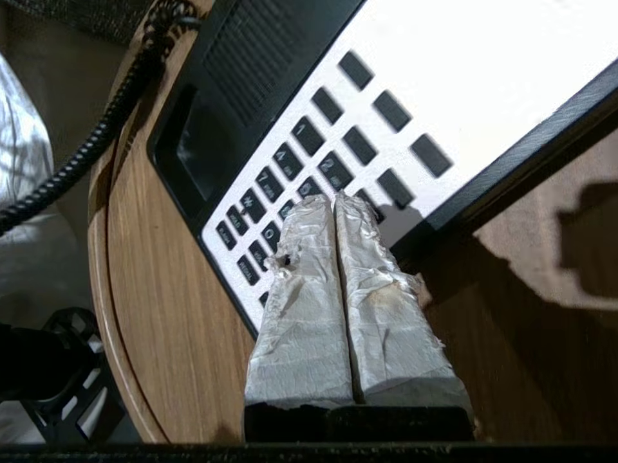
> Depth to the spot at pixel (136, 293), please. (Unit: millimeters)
316 millimeters, roughly.
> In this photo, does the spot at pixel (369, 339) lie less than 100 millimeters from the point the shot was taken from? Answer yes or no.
Yes
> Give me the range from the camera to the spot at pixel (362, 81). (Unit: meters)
It's about 0.159 meters away.
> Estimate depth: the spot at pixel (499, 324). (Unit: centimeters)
About 18.4 centimeters from the camera.
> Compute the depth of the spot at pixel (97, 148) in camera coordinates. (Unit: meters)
Depth: 0.312 meters.
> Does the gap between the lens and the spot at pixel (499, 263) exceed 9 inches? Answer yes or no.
No
